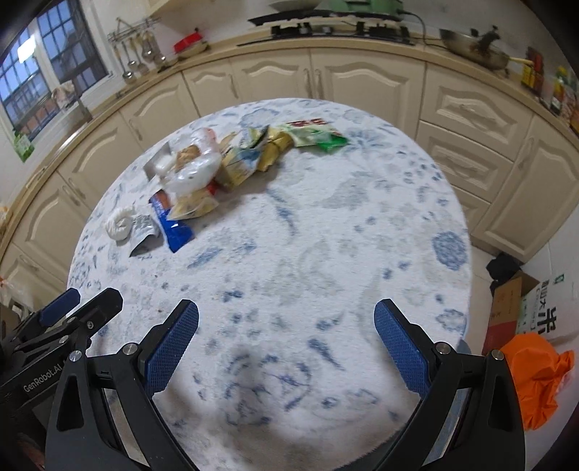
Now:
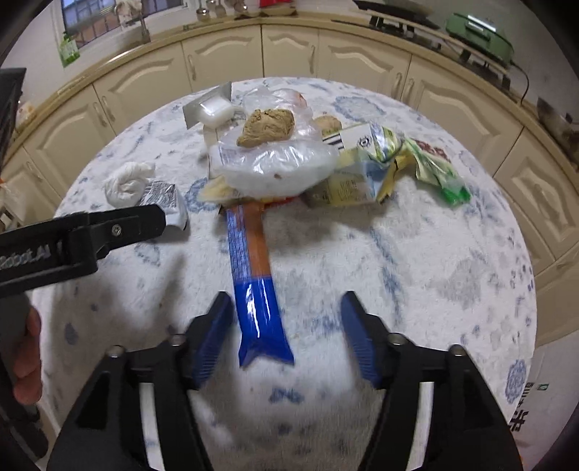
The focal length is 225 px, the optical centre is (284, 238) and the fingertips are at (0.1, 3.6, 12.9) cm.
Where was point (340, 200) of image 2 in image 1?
[237, 179]
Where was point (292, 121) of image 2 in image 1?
[197, 149]
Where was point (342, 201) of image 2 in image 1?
[238, 179]
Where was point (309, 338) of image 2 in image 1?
[238, 258]
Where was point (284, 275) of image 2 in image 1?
[218, 232]
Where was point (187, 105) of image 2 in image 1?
[144, 166]
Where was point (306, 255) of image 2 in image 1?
[229, 218]
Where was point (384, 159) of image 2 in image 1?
[252, 146]
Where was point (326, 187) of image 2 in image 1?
[228, 176]
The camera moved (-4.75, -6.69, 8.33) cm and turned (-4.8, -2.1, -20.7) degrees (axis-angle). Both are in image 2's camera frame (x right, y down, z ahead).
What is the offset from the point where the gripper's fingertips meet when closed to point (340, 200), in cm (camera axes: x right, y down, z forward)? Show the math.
Same point in image 1: (237, 179)
Lens distortion: small
With the camera's turn undone = (237, 179) rotated by (4.8, 2.1, 20.7) degrees = (272, 147)
Disparity in x = 272 − 340 = -68 px
Pixels from centre = 272 − 284 = -12 px
Depth = (focal length × move right − pixels from centre × move ahead) ÷ disparity = (225 × (-4.75) − (-12) × 8.33) ÷ (-68) = (-1068.75 − (-99.96)) ÷ (-68) = -968.79 ÷ (-68) = 14.2 cm
Right of the camera ≈ 3.7 cm
Down from the camera ≈ -2.5 cm
Offset = (right, down, depth) − fingertips = (3.7, -2.5, 14.2) − (0.1, 3.6, 12.9) = (3.6, -6.1, 1.3) cm
Between the fingers? no
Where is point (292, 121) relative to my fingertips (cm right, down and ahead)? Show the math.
Same point in image 1: (197, 149)
Lens distortion: too large to triangulate
Depth by eye ≈ 12.8 cm
Right of the camera ≈ 0.5 cm
Down from the camera ≈ -7.4 cm
Offset = (right, down, depth) − fingertips = (0.5, -7.4, 12.8) − (0.1, 3.6, 12.9) = (0.4, -11.0, -0.1) cm
Between the fingers? no
